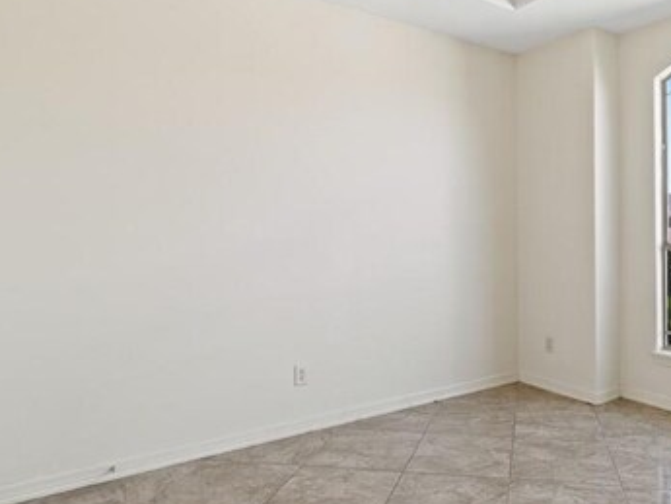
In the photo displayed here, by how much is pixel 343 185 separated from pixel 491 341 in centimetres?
185

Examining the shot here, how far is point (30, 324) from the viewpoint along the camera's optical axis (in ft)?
10.3

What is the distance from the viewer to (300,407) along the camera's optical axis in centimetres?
384

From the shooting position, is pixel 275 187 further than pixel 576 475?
Yes

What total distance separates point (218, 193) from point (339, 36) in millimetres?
1371

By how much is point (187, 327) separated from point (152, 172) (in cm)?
90

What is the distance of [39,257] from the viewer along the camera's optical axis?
10.3ft

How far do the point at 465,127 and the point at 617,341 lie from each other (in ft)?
6.82

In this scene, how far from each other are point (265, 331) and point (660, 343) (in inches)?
111

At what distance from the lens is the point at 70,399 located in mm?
3228

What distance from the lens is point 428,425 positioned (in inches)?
150

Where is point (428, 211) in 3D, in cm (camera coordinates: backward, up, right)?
(-429, 32, 73)

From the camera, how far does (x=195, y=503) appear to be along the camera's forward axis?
117 inches

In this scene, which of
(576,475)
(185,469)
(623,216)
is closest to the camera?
(576,475)

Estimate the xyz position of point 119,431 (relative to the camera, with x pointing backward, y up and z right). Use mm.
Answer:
(-3338, -942, -1099)

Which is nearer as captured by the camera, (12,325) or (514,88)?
(12,325)

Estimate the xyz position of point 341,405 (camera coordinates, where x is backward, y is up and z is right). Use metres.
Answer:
(-3.98, -1.05, 0.07)

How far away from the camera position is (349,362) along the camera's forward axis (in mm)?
4007

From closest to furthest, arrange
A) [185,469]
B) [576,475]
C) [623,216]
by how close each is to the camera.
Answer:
[576,475] → [185,469] → [623,216]

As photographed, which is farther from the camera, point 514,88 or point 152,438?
point 514,88

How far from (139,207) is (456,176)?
2289mm

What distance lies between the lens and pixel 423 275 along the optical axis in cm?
428

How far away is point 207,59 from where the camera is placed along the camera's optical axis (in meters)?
3.49
